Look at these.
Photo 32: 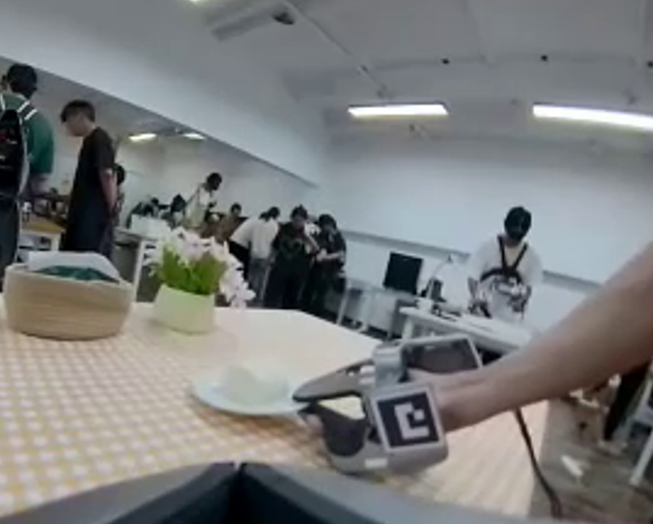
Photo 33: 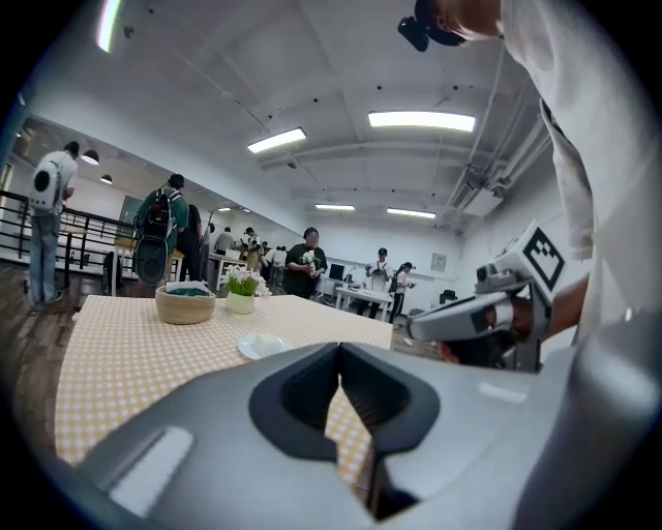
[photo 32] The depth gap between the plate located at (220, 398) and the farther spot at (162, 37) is 9.4 feet.
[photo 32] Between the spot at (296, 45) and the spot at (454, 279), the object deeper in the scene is the spot at (454, 279).
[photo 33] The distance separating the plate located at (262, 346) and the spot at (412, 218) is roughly 16.9 feet.
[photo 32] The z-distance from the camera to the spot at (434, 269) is 16.3 feet.
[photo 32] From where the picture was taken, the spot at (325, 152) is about 19.2 feet away.
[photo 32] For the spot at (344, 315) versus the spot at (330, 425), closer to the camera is the spot at (330, 425).
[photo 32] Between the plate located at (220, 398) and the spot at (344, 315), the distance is 16.2 feet.
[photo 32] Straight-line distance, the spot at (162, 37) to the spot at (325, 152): 10.2 feet.
